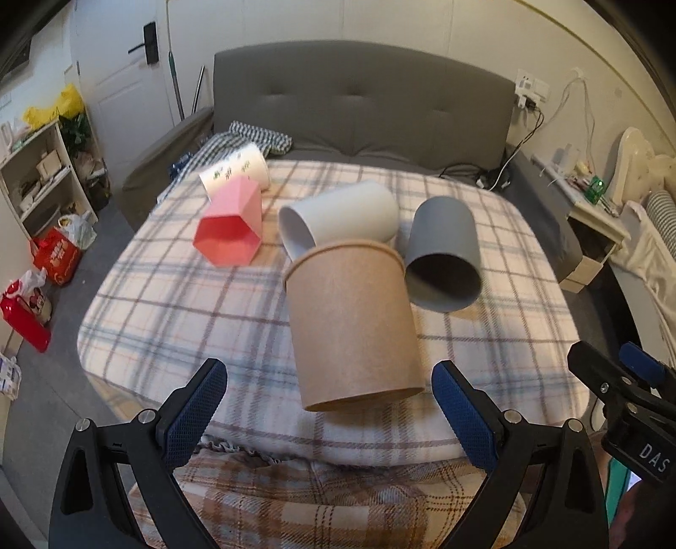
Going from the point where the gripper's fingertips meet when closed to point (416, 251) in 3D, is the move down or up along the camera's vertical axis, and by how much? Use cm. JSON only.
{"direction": "up", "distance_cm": 6.6}

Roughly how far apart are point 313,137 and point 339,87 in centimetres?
22.0

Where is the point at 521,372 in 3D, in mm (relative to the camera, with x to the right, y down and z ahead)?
(181, 78, 185)

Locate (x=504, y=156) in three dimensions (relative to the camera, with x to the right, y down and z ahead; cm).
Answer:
(67.5, -51.0, 73.2)

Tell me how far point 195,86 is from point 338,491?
4.488 ft

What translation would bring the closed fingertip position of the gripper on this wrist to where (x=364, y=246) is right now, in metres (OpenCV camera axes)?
(0.022, -0.060, 0.025)

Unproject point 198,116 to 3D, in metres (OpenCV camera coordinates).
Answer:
(-0.534, -0.708, 0.795)

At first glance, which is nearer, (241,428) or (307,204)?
(241,428)

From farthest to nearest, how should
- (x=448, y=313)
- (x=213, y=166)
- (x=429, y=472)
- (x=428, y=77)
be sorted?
(x=428, y=77) → (x=213, y=166) → (x=448, y=313) → (x=429, y=472)

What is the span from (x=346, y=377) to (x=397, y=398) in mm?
47

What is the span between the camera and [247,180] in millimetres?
270

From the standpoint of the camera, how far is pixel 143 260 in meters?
0.256

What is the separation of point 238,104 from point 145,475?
112.1 cm

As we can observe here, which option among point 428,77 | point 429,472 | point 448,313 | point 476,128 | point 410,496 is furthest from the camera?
point 476,128

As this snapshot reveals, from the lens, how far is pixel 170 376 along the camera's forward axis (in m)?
0.178

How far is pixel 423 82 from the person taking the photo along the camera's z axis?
2.075ft

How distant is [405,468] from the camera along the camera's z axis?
149mm

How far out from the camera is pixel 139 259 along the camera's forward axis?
258mm

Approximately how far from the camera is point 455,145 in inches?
29.93

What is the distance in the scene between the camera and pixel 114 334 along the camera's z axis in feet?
0.639

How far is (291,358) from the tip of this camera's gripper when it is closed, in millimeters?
74

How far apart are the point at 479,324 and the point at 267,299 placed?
7.94 inches

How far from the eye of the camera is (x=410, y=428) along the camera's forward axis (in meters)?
0.162

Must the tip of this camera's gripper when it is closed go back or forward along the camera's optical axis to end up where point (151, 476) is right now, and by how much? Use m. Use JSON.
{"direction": "back", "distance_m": 0.091}

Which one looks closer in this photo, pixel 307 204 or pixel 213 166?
pixel 307 204

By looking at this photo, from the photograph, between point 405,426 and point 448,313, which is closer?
point 405,426

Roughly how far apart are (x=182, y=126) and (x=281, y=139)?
0.412 meters
